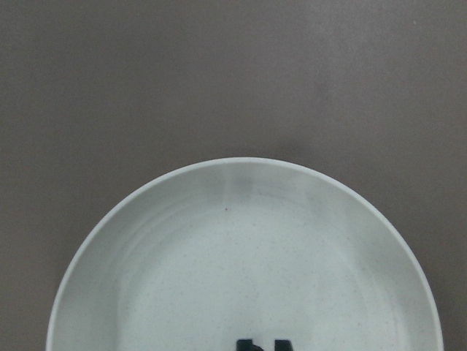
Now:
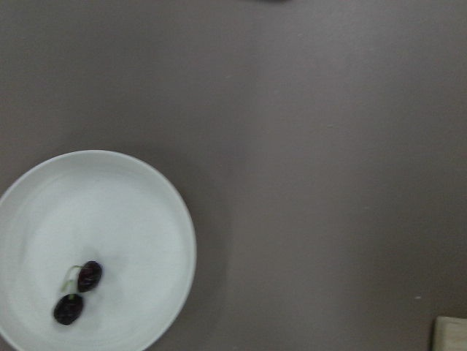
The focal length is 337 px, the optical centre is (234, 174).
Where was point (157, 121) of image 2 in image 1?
[308, 101]
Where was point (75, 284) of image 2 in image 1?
out of view
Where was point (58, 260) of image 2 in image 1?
out of view
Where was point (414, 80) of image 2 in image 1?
out of view
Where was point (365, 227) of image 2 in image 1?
out of view
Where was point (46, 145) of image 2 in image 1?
[129, 157]
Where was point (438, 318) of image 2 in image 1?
out of view
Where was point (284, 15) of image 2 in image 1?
out of view
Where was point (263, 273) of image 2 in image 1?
out of view
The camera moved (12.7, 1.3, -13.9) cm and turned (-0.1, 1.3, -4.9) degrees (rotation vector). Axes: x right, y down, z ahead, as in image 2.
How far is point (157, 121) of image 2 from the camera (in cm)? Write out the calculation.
Same point in image 1: (308, 101)
Lens distortion: small
With the camera's turn undone = (308, 101) rotated by (0.1, -1.3, 4.9) degrees = (306, 107)
Shift in x = 306 - 157 = 149 px
Pixels from centre = 306 - 234 = 72 px
Depth = (focal length · move right - pixels from centre · move ahead) / shift = (337 · 12.7 - 72 · (-13.9)) / 149 = (4279.9 - (-1000.8)) / 149 = 5280.7 / 149 = 35.4 cm
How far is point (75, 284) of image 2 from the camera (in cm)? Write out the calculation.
Same point in image 1: out of view, so can't triangulate
Depth by eye ≈ 33.2 cm
